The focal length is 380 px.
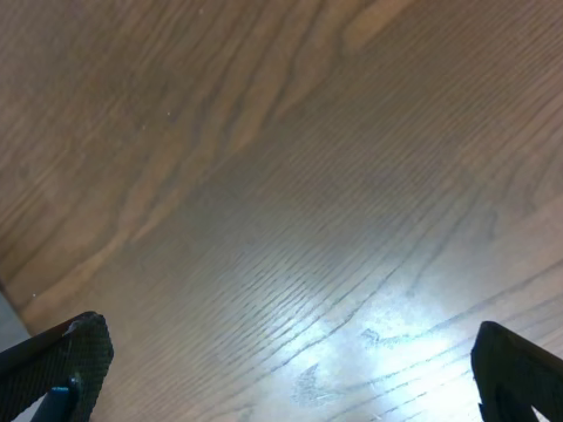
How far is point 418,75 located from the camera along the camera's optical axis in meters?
0.271

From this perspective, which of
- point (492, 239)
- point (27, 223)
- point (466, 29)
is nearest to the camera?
point (466, 29)

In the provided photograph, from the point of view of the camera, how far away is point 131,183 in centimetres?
30.4

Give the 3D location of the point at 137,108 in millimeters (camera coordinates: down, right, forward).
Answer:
(-78, -109, 290)

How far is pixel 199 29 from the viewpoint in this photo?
0.899 ft

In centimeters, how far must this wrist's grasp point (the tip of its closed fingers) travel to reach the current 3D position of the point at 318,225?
21.1

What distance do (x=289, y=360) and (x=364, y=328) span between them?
0.235 ft

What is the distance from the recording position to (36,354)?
0.247 ft

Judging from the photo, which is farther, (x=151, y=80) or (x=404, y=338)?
(x=404, y=338)

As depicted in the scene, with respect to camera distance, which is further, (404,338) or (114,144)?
(404,338)

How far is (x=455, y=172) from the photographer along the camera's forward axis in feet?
0.938

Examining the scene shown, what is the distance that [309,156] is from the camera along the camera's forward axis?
290 mm

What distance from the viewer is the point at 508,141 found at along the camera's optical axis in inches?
10.93

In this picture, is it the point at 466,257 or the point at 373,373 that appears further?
the point at 373,373

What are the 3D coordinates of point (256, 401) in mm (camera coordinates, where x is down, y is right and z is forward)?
(173, -23, 345)

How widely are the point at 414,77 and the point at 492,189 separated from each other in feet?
0.340

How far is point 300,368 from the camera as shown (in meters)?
0.334

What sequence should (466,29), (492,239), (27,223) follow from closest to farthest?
(466,29), (492,239), (27,223)

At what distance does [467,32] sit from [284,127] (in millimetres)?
144

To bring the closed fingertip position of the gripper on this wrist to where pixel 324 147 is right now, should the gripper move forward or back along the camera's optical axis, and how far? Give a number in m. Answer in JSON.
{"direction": "forward", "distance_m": 0.193}

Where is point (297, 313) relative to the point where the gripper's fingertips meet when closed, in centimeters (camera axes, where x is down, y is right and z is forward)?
(5.2, 1.2, 22.7)

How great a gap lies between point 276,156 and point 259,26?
0.093 metres

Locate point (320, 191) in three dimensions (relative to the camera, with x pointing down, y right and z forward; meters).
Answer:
(-0.015, 0.031, 0.296)

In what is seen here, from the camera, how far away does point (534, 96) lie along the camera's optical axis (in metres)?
0.269

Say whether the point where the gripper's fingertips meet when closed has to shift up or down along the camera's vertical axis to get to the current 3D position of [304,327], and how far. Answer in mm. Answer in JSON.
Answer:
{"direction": "down", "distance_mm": 65}

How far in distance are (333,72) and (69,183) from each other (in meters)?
0.226

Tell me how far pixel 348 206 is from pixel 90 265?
0.728 ft
